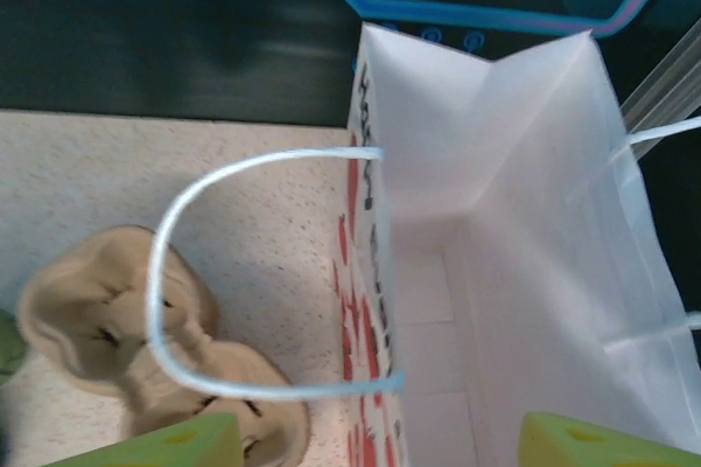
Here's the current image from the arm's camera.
Looking down the gripper's axis, the fingertips are behind the small green-sided paper cup by 20.9 centimeters.
In the photo, the small green-sided paper cup is found to the left of the gripper.
